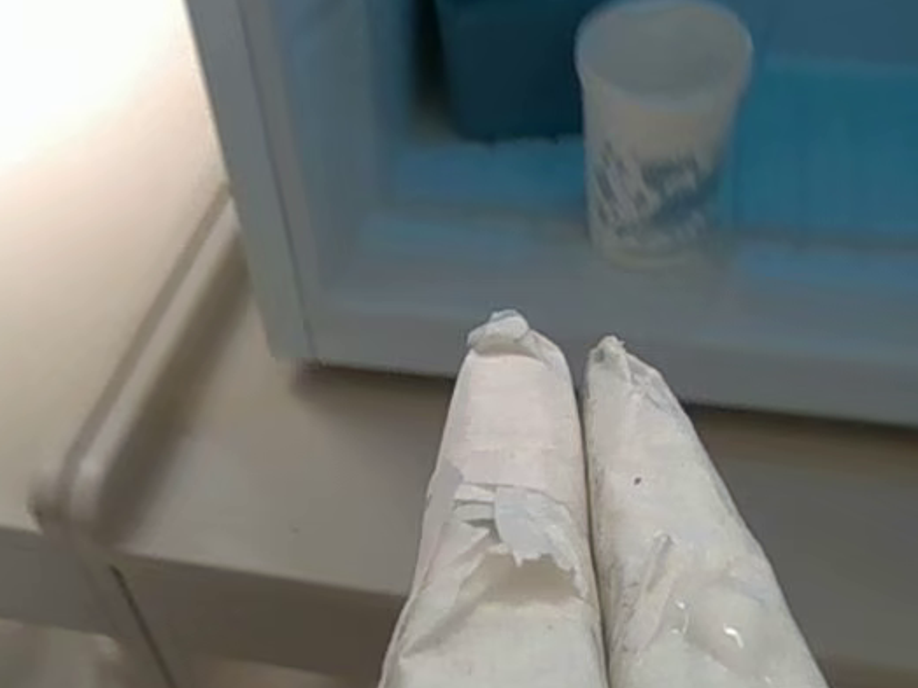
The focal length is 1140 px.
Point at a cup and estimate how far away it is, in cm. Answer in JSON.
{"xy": [663, 121], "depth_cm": 44.1}
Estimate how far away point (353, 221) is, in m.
0.53
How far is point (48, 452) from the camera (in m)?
0.50
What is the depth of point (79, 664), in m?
0.83
